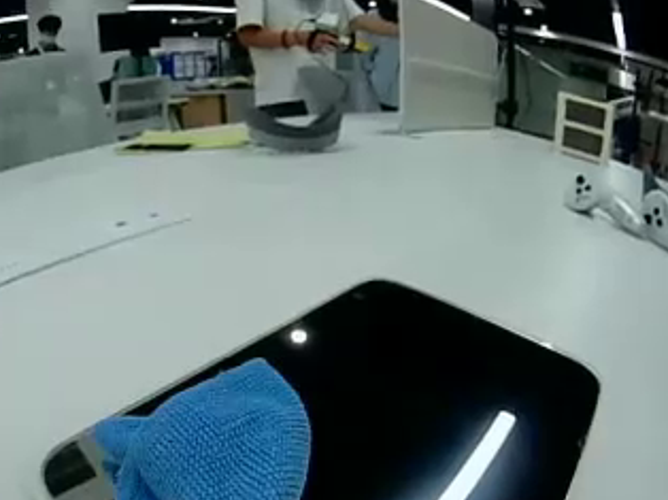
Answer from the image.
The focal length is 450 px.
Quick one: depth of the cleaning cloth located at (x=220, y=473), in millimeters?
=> about 102 millimeters
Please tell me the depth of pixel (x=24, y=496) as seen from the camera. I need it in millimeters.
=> about 116 millimeters
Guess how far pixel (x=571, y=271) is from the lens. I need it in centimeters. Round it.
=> about 36 centimeters
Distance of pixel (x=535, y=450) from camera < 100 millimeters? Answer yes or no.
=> no
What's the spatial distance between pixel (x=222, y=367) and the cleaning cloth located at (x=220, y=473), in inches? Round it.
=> about 4 inches
